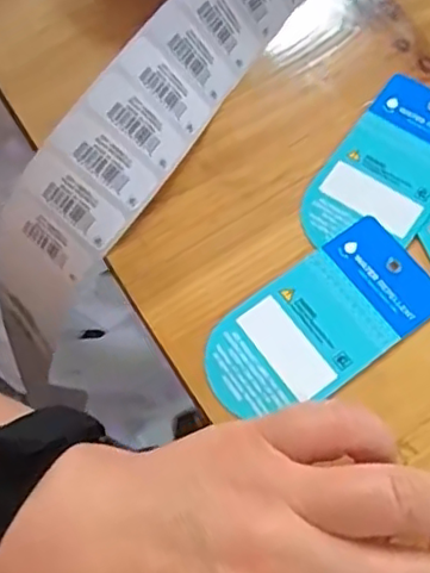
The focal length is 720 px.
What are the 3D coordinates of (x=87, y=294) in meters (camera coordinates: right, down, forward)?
(-0.173, 0.010, 0.971)

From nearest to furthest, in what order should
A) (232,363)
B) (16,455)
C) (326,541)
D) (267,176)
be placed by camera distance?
1. (326,541)
2. (16,455)
3. (232,363)
4. (267,176)

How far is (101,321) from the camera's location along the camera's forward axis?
3.273 ft

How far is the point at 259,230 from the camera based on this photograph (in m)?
0.30

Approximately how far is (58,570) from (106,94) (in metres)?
0.17

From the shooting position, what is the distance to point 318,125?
0.31 metres

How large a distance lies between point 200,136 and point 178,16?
0.173ft

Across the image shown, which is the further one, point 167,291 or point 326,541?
point 167,291

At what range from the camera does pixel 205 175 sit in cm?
30.6

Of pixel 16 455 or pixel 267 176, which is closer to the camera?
pixel 16 455

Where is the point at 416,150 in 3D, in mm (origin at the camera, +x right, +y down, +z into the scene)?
(85, -58, 305)

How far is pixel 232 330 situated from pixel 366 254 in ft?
0.20

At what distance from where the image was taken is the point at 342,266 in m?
0.29

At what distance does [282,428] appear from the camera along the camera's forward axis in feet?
0.78

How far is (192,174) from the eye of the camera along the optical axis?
0.31 meters

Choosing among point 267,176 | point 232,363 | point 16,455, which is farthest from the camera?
point 267,176

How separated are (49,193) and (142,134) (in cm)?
4.6

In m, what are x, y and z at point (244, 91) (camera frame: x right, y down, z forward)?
(0.014, -0.089, 0.320)

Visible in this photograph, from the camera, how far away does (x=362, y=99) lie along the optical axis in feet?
1.03

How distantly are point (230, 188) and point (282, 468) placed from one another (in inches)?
4.80

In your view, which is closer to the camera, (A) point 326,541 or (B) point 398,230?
(A) point 326,541

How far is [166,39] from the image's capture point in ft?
0.98

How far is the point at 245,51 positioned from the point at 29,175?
11.5cm
